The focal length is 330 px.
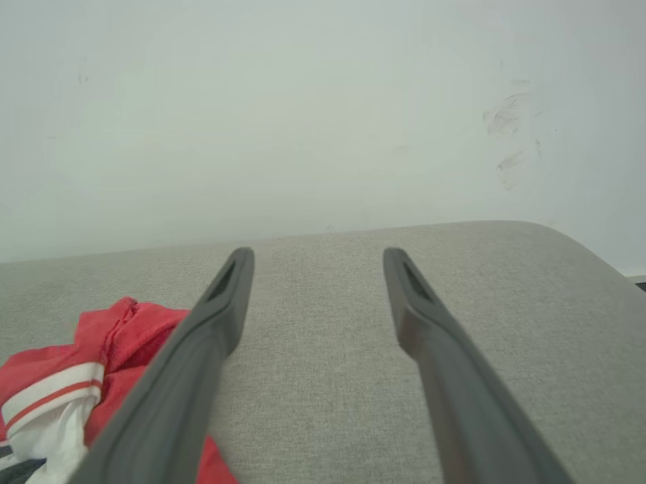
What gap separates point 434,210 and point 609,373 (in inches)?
17.99

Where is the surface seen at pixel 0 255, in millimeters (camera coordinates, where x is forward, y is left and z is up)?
(730, 769, -33)

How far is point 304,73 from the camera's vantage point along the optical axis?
0.550 metres

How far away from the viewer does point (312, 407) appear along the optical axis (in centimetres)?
24.4

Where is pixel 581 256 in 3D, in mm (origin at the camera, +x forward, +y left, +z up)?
(399, -315, -18)

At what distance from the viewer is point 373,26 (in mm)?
518

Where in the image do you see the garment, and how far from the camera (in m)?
(59, 396), 0.170 m

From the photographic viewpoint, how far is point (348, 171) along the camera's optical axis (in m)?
0.635

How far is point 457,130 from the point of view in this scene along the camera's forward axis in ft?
1.959

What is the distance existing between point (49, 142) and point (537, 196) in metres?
0.969

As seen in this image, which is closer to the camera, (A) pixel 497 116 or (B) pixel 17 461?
(B) pixel 17 461

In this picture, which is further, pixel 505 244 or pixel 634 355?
pixel 505 244

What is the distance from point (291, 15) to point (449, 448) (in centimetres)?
60.6

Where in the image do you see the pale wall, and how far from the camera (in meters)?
(315,101), 0.573 meters

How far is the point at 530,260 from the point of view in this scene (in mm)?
388

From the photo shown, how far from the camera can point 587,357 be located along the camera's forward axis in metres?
0.265

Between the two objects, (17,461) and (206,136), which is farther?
(206,136)

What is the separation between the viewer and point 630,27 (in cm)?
51.4

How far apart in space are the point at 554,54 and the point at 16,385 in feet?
2.553
